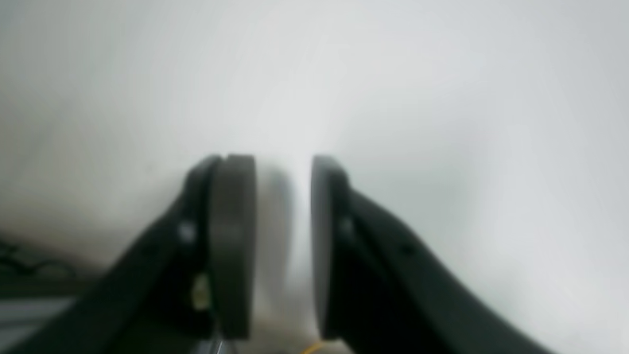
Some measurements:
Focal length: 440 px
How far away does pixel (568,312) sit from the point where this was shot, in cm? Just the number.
12.5
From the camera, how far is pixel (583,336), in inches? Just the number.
4.8
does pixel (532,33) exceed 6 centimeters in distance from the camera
Yes.
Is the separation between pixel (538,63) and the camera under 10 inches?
Yes.
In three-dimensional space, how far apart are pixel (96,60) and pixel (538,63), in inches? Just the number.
5.8
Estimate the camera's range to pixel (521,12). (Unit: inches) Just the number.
6.0
